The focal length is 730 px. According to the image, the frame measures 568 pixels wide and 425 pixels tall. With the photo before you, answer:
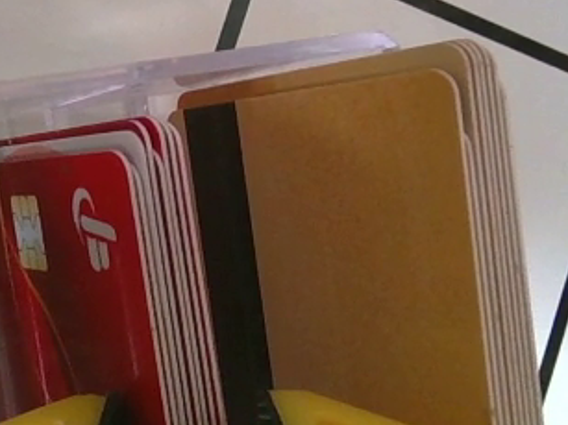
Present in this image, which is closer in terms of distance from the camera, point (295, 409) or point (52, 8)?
point (295, 409)

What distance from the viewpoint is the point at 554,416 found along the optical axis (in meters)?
0.19

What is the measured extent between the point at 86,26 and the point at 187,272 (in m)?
0.07

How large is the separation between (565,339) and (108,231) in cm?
13.7

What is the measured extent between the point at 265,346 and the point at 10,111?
0.239 ft

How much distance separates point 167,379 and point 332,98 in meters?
0.04

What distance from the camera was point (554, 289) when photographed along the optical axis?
187 mm

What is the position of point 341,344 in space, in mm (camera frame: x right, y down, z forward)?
(7, 17, 95)

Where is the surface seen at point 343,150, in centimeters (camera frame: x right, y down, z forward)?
(0.7, -0.7, 8.9)

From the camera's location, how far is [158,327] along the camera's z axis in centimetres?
8.7

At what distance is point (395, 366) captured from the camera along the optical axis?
9.1cm

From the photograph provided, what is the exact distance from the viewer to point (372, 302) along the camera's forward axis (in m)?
0.09

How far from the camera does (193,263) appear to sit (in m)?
0.09

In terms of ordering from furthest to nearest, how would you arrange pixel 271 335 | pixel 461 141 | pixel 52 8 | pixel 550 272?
pixel 550 272 → pixel 52 8 → pixel 271 335 → pixel 461 141

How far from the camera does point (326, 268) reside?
94mm

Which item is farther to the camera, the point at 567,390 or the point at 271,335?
the point at 567,390

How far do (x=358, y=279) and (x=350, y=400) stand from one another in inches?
0.63

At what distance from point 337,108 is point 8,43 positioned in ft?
0.26

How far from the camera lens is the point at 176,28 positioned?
14.8cm

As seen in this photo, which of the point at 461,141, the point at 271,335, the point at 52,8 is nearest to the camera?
the point at 461,141

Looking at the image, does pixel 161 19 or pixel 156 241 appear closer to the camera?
pixel 156 241

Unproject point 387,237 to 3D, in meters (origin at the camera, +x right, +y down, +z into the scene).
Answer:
(0.012, 0.003, 0.088)

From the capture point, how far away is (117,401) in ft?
0.29
